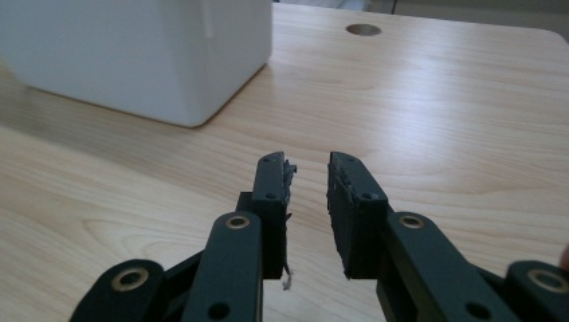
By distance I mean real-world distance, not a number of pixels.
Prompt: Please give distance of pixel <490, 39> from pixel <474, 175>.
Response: Best guess: 28.7 cm.

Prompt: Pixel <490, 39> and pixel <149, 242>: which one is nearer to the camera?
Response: Going with pixel <149, 242>.

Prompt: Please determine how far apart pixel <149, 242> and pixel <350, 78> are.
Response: Around 24.0 cm, point to point.

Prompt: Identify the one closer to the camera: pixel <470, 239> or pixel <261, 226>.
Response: Closer: pixel <261, 226>

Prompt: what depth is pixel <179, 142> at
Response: I'd estimate 22.7 cm.

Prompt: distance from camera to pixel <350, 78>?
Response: Somewhere near 30.2 cm.

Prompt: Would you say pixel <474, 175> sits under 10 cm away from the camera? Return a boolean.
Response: false

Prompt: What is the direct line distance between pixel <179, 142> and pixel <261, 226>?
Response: Straight line: 17.7 cm.

